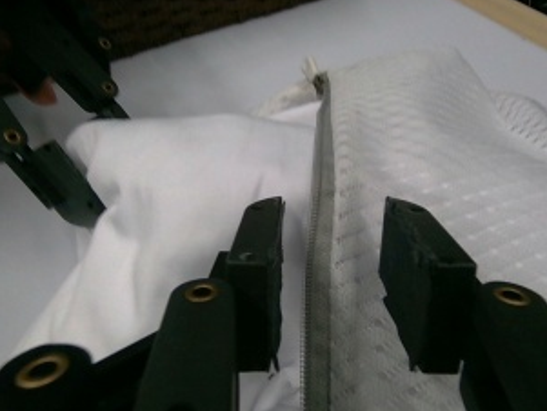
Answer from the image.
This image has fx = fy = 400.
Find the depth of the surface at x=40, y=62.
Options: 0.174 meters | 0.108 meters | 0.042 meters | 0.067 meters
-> 0.174 meters
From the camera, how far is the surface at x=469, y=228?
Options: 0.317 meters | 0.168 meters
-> 0.168 meters
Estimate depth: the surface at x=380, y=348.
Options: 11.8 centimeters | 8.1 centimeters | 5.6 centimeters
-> 11.8 centimeters
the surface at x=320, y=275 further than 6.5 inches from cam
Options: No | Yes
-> No
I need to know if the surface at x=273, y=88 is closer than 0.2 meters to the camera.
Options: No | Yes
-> No
